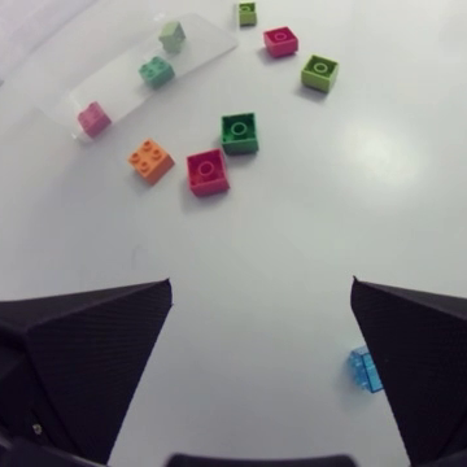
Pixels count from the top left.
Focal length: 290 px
Suppose I flip the picture like a mirror. Where does the green brick seen at 239,135 land relative to the orange brick seen at 149,160: right or left?

left

Which direction, right or left from the camera's perspective, does the green brick seen at 239,135 travel if someone pushes it directly toward the translucent blue brick seen at 359,361?

right

If this photo were flipped top-to-bottom, would the orange brick seen at 149,160 appear to the right or left of the translucent blue brick seen at 359,361?

left

Scanning the photo from top to bottom, which of the orange brick seen at 149,160 or the translucent blue brick seen at 359,361 would you reach first?

the orange brick

